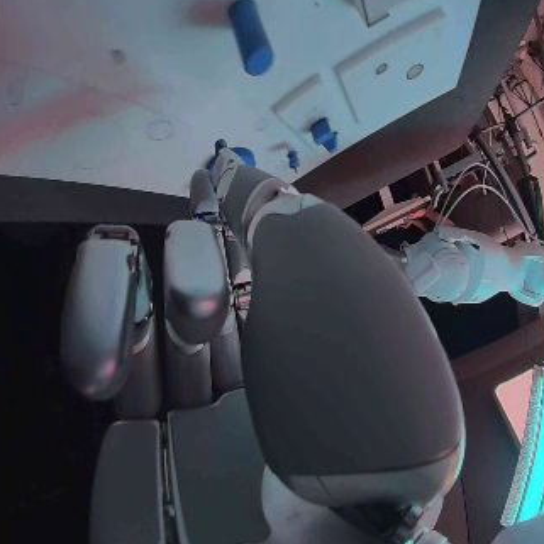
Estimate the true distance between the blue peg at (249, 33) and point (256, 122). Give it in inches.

4.9 in

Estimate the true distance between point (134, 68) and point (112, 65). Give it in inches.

0.6 in

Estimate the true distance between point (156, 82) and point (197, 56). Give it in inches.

1.3 in

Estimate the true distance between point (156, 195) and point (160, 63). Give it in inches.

6.6 in

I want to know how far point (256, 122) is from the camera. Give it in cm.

21.2 cm

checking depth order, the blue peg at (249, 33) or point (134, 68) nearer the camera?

The blue peg at (249, 33)

